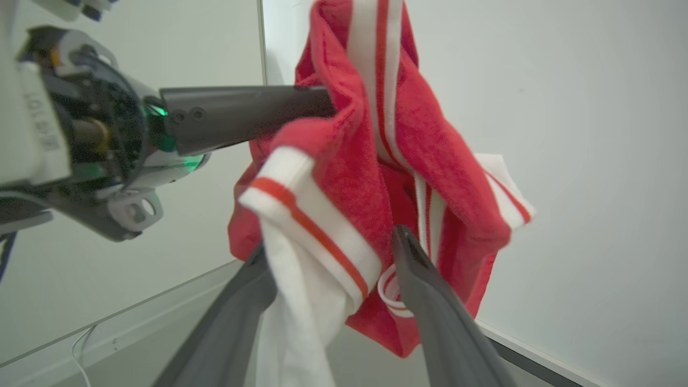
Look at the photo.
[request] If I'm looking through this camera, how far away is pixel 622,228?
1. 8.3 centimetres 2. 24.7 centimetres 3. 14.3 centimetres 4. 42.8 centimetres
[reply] 4
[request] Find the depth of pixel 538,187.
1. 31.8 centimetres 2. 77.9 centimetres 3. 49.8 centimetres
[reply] 3
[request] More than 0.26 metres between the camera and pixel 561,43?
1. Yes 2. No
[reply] 1
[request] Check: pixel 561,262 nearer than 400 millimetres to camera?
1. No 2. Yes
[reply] 1
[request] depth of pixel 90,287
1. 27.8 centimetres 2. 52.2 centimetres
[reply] 2
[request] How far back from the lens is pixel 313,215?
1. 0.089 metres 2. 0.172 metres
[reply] 1
